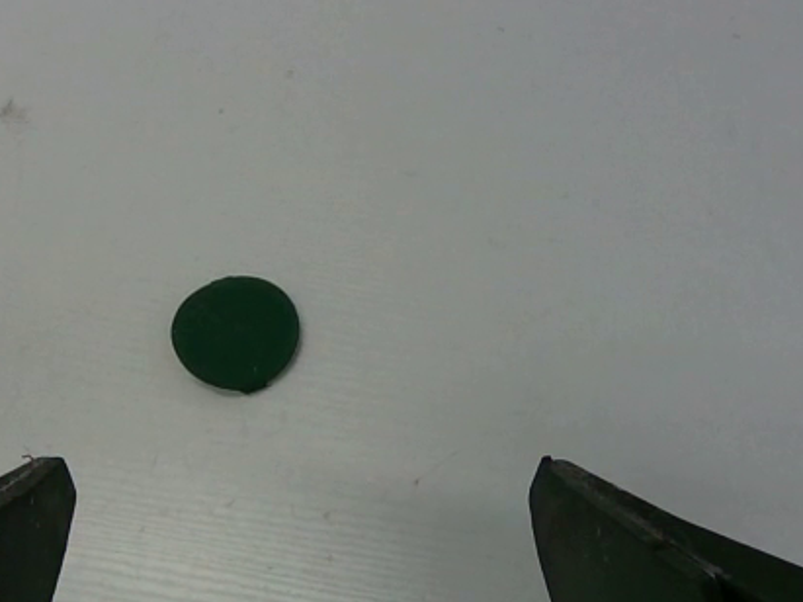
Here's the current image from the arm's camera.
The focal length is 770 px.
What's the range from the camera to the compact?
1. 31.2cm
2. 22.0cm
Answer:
1
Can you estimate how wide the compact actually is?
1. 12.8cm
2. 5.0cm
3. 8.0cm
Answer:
2
